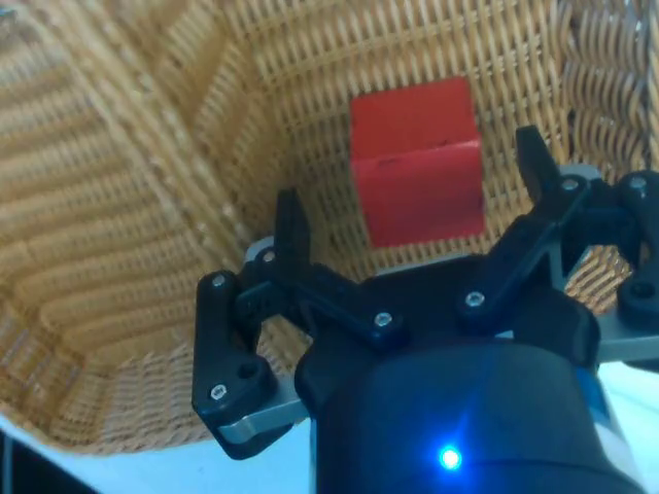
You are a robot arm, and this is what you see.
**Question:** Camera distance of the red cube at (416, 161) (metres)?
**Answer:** 0.244 metres

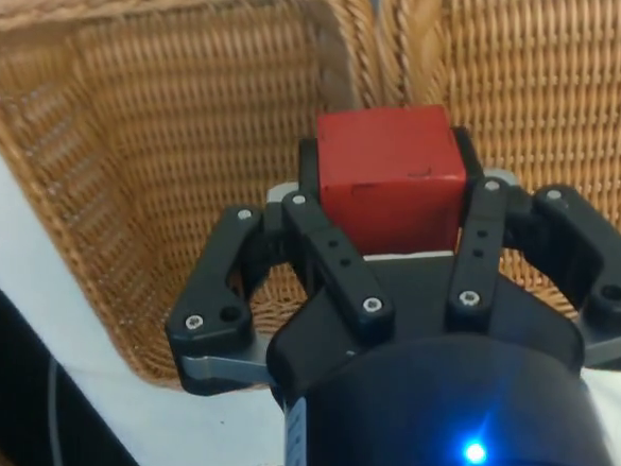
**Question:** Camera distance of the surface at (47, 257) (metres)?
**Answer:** 0.483 metres

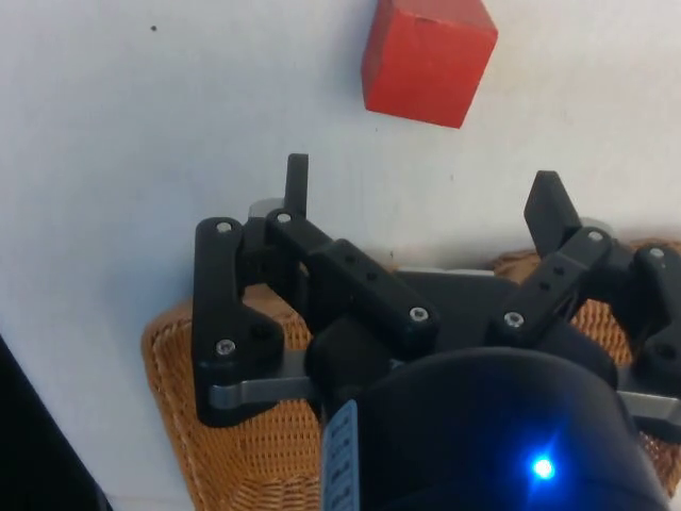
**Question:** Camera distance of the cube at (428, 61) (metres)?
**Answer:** 0.290 metres

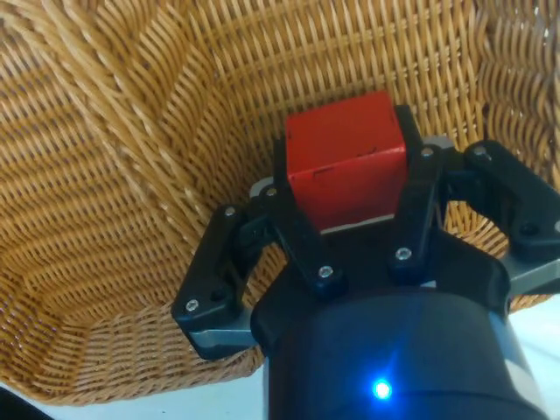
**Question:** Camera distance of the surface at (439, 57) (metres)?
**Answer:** 0.267 metres

